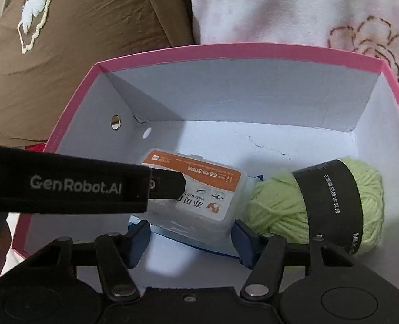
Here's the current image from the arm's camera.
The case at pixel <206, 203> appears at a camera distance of 13cm.
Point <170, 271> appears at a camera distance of 20cm.
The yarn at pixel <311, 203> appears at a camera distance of 13cm.
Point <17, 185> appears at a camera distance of 5cm.
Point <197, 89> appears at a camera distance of 23cm.
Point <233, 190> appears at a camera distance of 13cm.
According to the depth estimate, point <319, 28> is 15cm from the camera.
